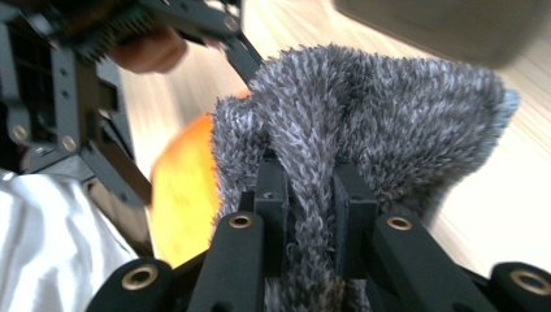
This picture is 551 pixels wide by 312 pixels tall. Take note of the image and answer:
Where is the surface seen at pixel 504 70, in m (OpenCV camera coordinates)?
(0.201, -0.074, 0.246)

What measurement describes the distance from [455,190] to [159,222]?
0.674 ft

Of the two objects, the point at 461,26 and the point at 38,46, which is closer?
the point at 38,46

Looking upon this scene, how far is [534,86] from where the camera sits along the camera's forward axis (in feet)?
0.767

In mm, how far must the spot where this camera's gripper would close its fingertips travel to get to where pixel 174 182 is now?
73

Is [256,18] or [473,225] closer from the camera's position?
[473,225]

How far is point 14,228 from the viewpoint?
11.33 inches

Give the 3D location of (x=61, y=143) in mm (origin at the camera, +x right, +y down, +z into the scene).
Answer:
(-103, -6, 135)

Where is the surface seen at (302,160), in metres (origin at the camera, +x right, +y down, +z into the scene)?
(0.007, 0.001, 0.077)

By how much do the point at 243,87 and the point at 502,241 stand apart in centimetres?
25.3

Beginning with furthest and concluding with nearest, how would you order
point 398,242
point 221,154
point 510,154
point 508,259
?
point 510,154 → point 508,259 → point 221,154 → point 398,242

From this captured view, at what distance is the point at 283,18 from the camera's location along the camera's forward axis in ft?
1.111

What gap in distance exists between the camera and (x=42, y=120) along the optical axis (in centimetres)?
13.6

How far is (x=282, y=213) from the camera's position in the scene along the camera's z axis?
7.0 centimetres

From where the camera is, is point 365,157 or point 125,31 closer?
point 365,157

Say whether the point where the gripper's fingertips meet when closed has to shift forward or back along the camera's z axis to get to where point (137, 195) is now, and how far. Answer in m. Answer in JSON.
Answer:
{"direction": "forward", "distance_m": 0.029}

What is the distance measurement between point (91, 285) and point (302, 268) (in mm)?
298

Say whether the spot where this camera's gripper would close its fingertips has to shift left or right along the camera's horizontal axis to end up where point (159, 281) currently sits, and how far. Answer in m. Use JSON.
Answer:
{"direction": "left", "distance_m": 0.031}

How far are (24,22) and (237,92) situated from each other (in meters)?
0.187

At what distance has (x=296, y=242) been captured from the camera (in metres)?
0.078

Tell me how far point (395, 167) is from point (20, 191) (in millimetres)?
421

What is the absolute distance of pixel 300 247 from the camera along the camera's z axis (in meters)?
0.078

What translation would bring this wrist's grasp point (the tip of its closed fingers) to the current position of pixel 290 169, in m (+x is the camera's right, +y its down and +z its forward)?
(-0.005, -0.003, -0.033)

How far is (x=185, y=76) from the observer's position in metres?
0.328

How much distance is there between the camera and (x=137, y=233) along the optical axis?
13.34 inches

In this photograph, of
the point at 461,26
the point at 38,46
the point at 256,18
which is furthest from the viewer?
the point at 256,18

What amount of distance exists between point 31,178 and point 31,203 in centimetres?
4.0
